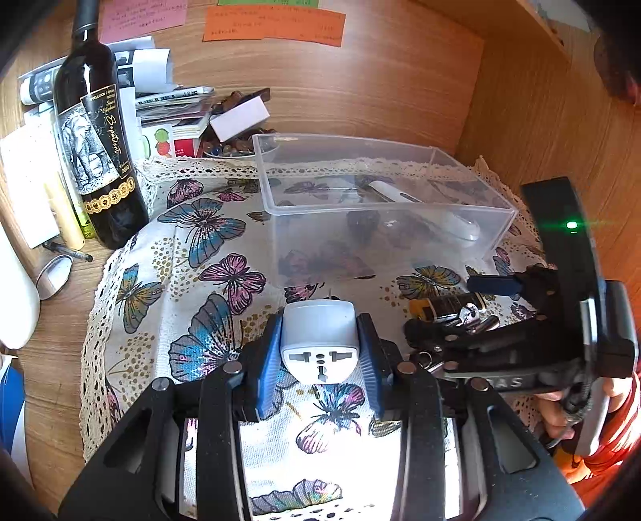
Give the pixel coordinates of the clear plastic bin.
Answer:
[400,245]

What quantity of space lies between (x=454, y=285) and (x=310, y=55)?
0.366 metres

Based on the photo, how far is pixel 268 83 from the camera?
29.3 centimetres

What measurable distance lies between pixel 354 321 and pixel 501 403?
0.077 meters

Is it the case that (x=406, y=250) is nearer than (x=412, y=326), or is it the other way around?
(x=412, y=326)

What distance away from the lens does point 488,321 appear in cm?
16.4

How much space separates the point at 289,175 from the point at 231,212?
109 mm

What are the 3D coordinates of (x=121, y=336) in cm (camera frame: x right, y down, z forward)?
(-14.2, 5.5, 12.4)

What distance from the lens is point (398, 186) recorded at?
1.121ft

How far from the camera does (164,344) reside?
129 mm

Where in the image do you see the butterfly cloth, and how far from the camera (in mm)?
(208, 280), 174 mm

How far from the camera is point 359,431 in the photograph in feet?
0.370

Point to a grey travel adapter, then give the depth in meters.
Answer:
[318, 340], 0.101 meters

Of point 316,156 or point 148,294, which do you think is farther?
point 316,156

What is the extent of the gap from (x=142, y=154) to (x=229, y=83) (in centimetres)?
17.0

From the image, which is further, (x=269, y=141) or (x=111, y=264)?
(x=269, y=141)

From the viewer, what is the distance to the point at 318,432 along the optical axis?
11.1 centimetres

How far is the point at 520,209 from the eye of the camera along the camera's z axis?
13.04 inches

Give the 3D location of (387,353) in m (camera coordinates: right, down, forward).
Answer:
(0.025, 0.036, 0.085)

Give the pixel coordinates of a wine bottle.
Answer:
(100, 152)

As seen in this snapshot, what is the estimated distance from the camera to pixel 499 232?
0.719 feet
